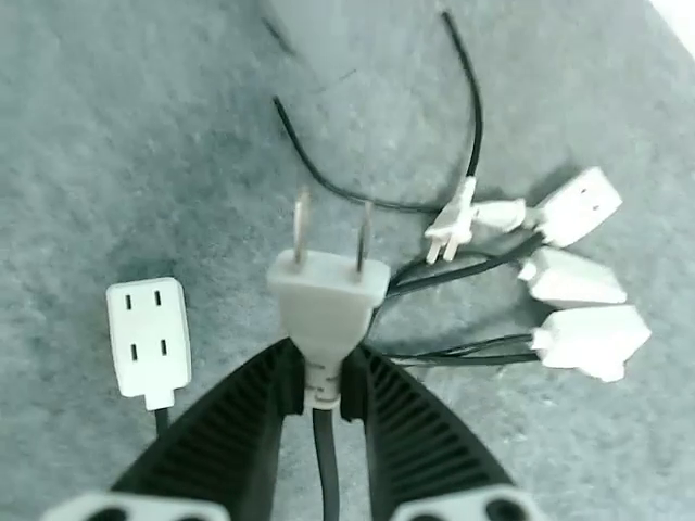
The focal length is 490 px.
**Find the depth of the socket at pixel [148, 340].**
Estimated at 0.209 meters.

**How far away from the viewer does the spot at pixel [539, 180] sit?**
0.305 meters, roughly.

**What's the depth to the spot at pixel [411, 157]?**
Around 0.284 meters.

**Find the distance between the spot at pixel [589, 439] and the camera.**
Roughly 0.272 meters from the viewpoint.

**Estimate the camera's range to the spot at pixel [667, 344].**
Around 0.301 meters.

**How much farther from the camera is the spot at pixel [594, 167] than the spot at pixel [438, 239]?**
By about 0.044 meters.

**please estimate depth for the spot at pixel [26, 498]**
The camera is 0.200 meters from the spot at pixel [26, 498].

